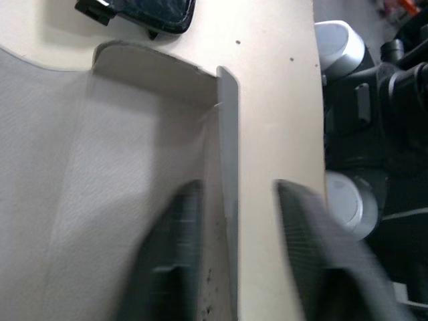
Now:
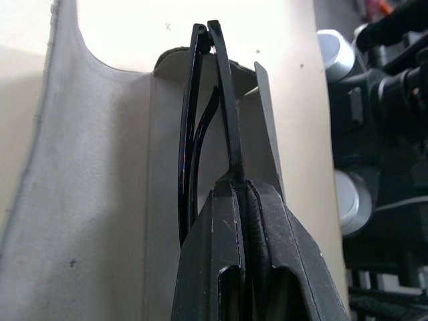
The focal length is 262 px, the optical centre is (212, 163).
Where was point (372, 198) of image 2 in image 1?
[379, 205]
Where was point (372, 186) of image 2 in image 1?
[379, 192]
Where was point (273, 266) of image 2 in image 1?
on the gripper
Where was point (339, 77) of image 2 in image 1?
[346, 72]
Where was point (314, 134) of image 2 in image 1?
[303, 138]
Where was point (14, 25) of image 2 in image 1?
out of view
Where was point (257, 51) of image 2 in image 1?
[237, 42]
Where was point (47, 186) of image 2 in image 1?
out of view
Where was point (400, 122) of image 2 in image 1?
[413, 122]
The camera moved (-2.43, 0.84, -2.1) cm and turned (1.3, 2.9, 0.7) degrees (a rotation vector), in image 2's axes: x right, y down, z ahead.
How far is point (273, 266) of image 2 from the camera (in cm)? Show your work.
Same point in image 1: it moves with the camera, so can't triangulate
Depth by eye: about 5.7 cm
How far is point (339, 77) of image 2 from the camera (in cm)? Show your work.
Same point in image 1: (346, 72)
Lens distortion: small
With the camera's turn undone = (346, 72) rotated by (-1.3, -2.9, -0.7) degrees = (328, 79)
Shift in x = 328 - 339 = -11 px
Pixels from centre = 328 - 212 = 116 px
Depth = (focal length * move right - pixels from centre * move ahead) / shift = (262 * (-2.43) - 116 * (-2.1)) / (-11) = (-636.66 - (-243.6)) / (-11) = -393.06 / (-11) = 35.7 cm
